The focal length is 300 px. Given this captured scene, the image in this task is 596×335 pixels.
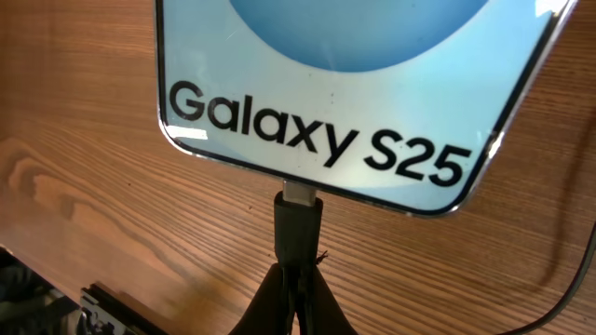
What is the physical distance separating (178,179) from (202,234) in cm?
7.4

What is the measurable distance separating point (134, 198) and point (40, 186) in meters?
0.257

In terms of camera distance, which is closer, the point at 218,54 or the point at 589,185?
the point at 218,54

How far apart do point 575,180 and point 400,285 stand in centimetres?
14.5

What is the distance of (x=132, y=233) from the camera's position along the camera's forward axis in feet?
1.375

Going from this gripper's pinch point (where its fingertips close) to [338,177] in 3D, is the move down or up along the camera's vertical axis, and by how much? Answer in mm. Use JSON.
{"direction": "up", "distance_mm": 33}

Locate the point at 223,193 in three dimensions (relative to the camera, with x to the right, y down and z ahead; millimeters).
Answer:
(-79, 30, 336)

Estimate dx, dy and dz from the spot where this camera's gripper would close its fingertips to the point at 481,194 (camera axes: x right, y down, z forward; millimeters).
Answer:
(140, -14, 129)

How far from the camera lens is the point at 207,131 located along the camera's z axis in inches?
2.70

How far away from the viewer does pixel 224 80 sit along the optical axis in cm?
6.3

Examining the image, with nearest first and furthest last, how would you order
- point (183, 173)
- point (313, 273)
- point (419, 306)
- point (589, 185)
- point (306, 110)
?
point (306, 110)
point (313, 273)
point (589, 185)
point (419, 306)
point (183, 173)

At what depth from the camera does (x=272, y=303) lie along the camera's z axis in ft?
0.218

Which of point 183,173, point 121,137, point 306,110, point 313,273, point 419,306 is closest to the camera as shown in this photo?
point 306,110

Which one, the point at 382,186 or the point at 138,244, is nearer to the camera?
the point at 382,186

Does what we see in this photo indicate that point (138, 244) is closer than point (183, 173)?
No

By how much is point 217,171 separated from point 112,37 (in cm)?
24.9

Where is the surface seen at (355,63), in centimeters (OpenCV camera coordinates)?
(1.1, -1.9, 5.6)

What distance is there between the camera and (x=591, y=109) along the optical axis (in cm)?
19.2

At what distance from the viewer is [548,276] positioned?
0.686 feet

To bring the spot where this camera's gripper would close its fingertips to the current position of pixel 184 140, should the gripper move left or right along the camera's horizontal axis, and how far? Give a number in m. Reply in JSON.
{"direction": "left", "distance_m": 0.026}

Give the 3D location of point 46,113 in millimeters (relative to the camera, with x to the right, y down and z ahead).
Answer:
(-412, -87, 495)

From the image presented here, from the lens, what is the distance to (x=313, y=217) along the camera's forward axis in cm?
8.5

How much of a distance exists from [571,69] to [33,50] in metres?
0.694

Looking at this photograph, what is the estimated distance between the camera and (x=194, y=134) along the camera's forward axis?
0.070 m

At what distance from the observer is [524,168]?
211 millimetres

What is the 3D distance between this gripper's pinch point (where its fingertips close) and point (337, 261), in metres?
0.198

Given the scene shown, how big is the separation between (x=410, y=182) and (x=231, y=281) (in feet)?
1.068
